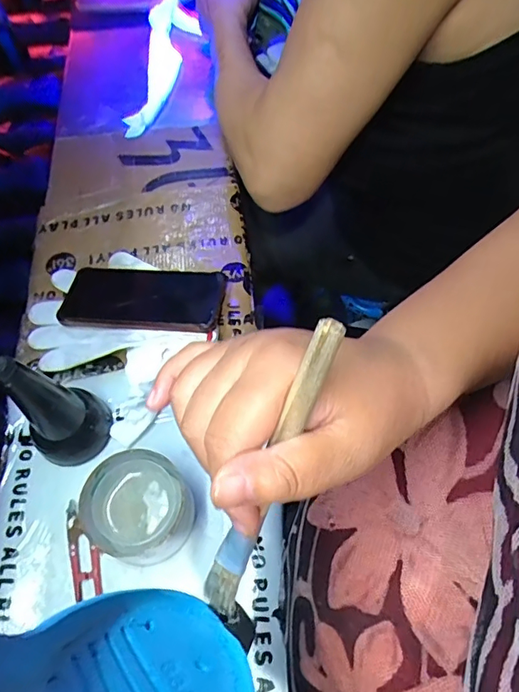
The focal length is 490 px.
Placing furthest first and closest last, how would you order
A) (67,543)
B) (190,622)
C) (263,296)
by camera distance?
(263,296)
(67,543)
(190,622)

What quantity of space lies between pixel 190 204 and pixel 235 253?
0.100m

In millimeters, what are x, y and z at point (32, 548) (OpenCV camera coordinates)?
(-191, 171, 418)

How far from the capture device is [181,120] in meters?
0.711

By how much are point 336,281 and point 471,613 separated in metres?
0.589

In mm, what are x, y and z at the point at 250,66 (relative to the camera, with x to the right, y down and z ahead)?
(-10, -312, 550)

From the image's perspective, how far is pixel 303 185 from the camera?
49.0cm

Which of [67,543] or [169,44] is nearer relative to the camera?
[67,543]

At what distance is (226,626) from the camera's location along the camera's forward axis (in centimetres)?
24.2

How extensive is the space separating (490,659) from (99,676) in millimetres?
138

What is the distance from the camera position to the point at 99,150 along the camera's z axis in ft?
2.275

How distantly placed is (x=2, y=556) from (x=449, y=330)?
15.63 inches

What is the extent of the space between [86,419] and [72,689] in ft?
0.967

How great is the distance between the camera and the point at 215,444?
0.193 meters

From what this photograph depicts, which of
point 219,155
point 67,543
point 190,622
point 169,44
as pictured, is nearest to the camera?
point 190,622

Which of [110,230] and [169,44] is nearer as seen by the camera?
[110,230]

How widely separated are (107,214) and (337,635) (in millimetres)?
524

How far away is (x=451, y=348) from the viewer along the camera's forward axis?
247 mm

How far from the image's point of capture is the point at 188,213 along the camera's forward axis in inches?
24.07

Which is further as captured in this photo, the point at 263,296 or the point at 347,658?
the point at 263,296

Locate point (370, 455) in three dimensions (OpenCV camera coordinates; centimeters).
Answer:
(4.5, 4.5, 20.2)

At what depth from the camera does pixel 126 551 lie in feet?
1.224

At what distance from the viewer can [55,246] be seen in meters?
0.589
